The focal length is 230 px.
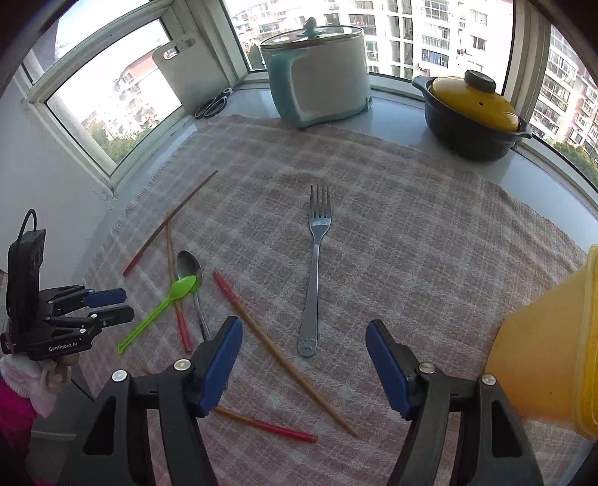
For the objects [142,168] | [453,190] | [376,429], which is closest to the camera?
[376,429]

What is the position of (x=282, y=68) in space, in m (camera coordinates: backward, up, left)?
(-0.220, 0.247, 0.023)

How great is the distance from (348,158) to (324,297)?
0.189 meters

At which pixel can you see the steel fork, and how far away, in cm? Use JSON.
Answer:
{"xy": [315, 261], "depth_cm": 22.7}

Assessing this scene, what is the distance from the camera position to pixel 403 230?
22.4 cm

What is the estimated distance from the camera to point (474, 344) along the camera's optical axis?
0.526 ft

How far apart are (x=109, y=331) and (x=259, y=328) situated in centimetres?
26.4

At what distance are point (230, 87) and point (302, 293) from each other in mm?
624

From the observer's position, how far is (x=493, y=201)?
21.2cm

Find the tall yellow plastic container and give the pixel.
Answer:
(549,344)

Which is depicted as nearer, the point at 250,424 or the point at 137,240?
the point at 250,424

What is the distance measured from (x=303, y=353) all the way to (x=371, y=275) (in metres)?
0.096

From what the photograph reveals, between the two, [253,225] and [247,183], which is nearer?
[253,225]

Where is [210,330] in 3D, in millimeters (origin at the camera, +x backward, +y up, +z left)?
(-222, -75, 96)

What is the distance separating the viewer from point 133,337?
9.31 inches

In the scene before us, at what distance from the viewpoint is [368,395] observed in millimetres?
168

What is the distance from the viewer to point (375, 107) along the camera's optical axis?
1.098 ft

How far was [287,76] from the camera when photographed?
227 millimetres
